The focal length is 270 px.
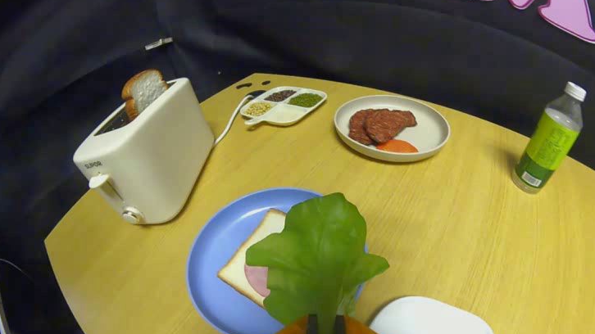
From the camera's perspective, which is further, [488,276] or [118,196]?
[118,196]

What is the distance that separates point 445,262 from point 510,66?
0.483 m

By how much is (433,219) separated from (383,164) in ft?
0.415

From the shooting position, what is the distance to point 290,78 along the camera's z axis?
0.733 meters

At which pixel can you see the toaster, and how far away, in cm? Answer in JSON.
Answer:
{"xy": [147, 152], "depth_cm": 30.1}

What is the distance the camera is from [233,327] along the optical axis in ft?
0.697

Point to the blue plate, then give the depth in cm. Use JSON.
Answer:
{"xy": [216, 263], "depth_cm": 28.1}

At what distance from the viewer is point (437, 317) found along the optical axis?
19.6cm

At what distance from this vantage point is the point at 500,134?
420 mm

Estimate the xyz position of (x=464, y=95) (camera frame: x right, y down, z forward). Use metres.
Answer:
(0.364, -0.208, 0.510)

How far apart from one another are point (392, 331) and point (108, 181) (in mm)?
383

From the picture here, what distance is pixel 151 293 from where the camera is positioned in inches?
10.78

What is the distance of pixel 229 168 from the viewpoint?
0.437m

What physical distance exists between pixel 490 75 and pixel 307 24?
1.533 feet

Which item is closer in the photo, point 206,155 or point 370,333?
point 370,333

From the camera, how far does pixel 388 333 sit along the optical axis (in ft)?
0.643

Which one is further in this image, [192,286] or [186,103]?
[186,103]

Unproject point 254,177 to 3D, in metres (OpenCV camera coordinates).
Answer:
(-0.066, 0.016, 0.409)

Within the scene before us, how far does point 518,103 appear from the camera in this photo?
0.427 metres
